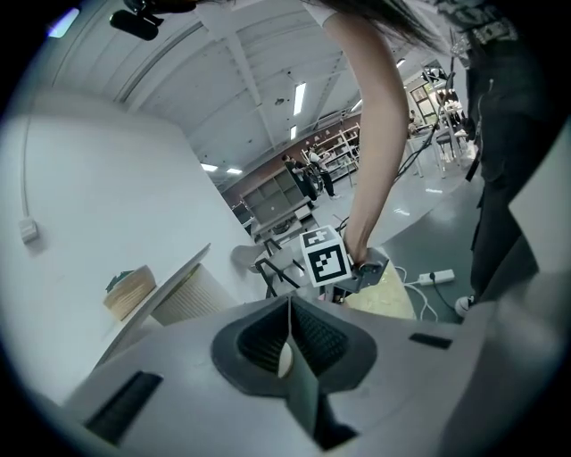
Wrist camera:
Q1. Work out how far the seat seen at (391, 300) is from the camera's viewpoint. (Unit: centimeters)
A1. Close to 26 cm.

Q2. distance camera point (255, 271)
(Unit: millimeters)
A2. Depth: 1244 mm.

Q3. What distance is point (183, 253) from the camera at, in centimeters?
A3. Around 87 cm.

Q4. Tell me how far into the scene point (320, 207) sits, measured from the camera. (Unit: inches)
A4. About 144 in from the camera.

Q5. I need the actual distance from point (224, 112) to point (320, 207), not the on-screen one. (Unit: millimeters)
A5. I'd say 3185 mm.

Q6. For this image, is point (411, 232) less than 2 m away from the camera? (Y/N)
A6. Y.

